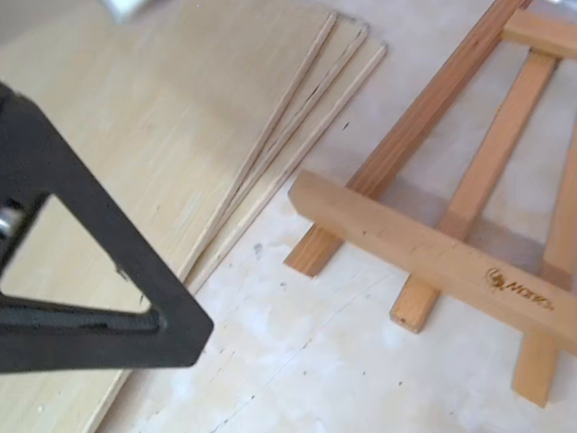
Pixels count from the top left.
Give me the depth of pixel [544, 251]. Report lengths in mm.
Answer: 299 mm
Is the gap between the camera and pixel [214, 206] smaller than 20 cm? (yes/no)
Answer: No
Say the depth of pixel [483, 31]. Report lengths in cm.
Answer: 38 cm
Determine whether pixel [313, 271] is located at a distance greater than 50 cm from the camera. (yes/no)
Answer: No
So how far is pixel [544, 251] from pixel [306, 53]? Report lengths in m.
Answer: 0.23 m
